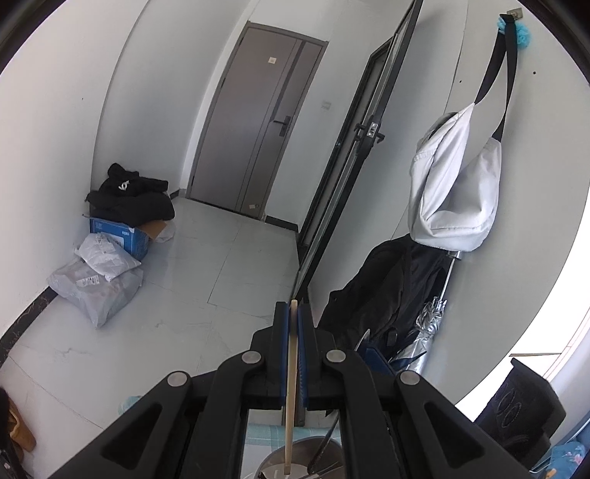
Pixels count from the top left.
how about the grey door @ (253,133), is it farther than 1m from the camera
(A) Yes (B) No
-> (A) Yes
What's the range from the camera to the light blue checked cloth @ (264,433)?
(A) 0.14m (B) 0.29m
-> (B) 0.29m
Work out how far the blue box @ (137,241) is from pixel (181,151).
(A) 1.29m (B) 0.15m (C) 0.63m (D) 0.31m
-> (A) 1.29m
Is pixel (187,191) nearer than 1m to the camera or not?
(A) No (B) Yes
-> (A) No
Find the real distance, not the image one, between pixel (113,136) and the light blue checked cloth @ (264,433).
(A) 2.40m (B) 0.47m (C) 0.81m (D) 1.39m
-> (D) 1.39m
